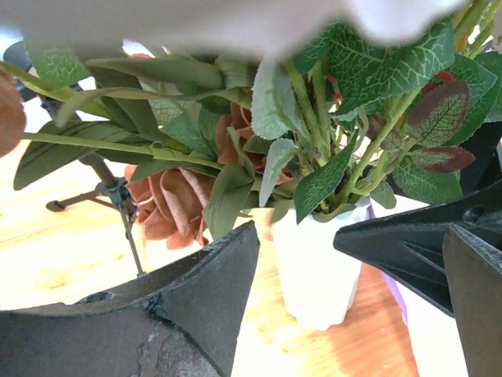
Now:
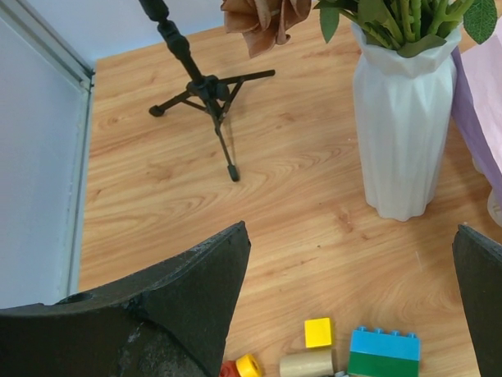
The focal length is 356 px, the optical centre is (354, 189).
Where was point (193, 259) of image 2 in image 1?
on the gripper
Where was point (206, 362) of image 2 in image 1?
on the gripper
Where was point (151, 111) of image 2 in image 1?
[49, 206]
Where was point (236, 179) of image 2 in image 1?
hidden
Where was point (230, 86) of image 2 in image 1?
hidden
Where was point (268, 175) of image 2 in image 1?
hidden
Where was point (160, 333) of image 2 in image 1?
on the gripper
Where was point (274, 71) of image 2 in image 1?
hidden
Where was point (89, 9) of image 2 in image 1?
out of view
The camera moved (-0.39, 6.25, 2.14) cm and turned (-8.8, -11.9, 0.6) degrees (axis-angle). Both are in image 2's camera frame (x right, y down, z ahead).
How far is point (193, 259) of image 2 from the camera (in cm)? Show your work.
Same point in image 1: it moves with the camera, so can't triangulate
Depth by eye ≈ 10.0 cm
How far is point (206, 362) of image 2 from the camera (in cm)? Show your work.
Same point in image 1: it moves with the camera, so can't triangulate
Depth by eye ≈ 10.5 cm
